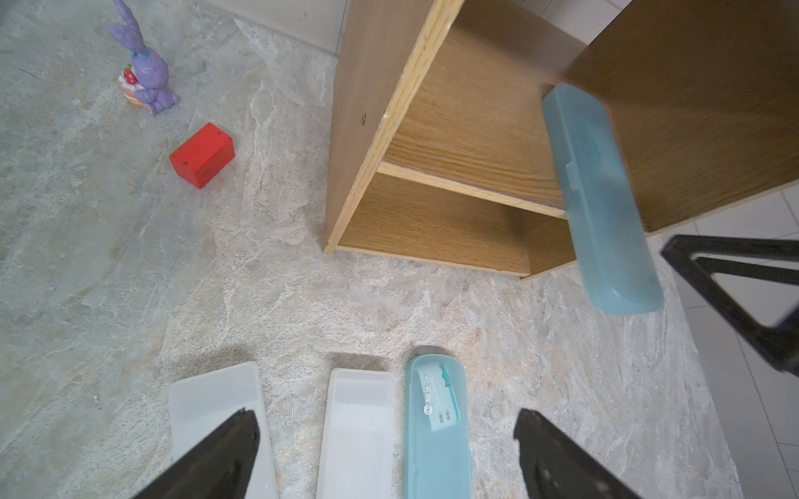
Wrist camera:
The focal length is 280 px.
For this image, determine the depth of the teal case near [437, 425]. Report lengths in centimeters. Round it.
Approximately 30 cm.
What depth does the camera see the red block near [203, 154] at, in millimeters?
Approximately 285 mm.
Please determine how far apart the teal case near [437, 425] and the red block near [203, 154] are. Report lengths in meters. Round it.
Approximately 0.36 m.
